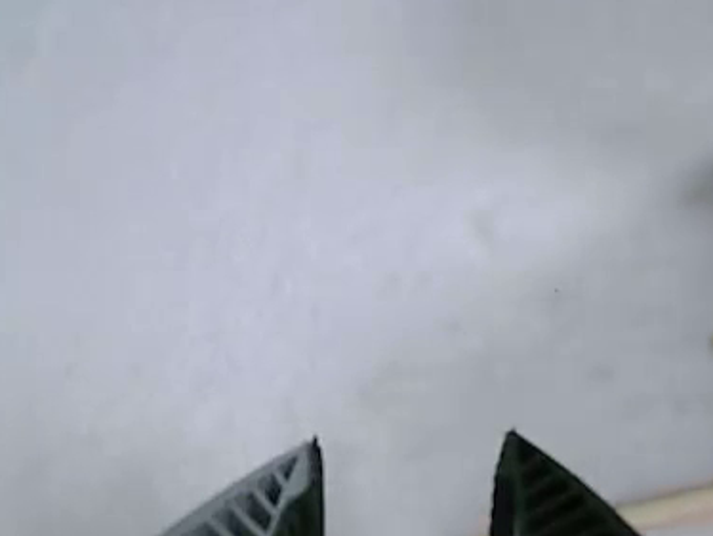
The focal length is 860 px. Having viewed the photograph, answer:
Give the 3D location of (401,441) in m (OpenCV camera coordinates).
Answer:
(0.010, 0.038, 0.187)

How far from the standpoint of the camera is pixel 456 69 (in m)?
0.235

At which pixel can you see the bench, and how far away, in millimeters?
[143, 130], 244 millimeters

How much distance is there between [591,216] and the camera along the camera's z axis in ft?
0.675

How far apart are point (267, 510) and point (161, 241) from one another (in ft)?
0.396

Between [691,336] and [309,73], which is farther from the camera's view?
[309,73]

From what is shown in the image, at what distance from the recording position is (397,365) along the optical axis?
0.195 meters

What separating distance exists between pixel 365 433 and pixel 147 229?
3.24 inches

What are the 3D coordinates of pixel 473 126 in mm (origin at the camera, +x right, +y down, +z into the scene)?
(30, -36, 224)

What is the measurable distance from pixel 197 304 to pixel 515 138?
0.090m

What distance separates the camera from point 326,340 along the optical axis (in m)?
0.201

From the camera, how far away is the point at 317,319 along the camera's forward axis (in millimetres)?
205

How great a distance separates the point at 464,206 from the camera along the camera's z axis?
8.39 inches

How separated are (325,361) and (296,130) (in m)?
0.069

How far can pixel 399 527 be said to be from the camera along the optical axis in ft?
0.584

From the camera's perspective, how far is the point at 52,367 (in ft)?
0.694
